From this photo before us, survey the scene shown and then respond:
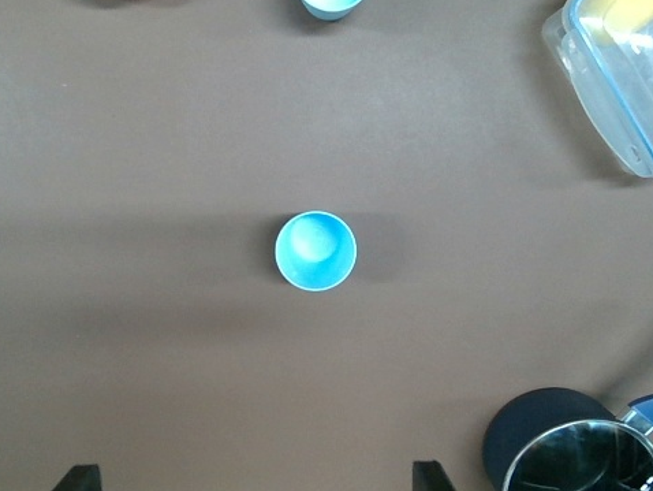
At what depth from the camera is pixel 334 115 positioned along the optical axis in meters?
0.559

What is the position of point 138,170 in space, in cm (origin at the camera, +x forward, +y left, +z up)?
(56.2, 20.2, 8.1)

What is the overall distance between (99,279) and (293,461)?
0.318m

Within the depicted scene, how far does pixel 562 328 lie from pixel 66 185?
57.6 cm

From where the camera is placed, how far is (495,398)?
626 millimetres

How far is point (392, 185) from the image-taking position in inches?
22.64

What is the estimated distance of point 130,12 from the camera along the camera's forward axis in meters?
0.532

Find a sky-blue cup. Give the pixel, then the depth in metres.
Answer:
(314,249), 0.573 metres

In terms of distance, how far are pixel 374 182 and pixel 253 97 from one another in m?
0.155

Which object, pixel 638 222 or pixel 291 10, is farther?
pixel 638 222

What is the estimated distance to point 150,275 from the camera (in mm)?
584

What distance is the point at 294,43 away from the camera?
1.785 feet

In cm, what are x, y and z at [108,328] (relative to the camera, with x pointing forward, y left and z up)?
(59.3, 25.3, -9.7)

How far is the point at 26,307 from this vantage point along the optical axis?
23.05 inches

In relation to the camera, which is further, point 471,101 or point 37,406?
point 37,406

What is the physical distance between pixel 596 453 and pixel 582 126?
343 mm

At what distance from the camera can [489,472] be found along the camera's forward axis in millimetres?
617
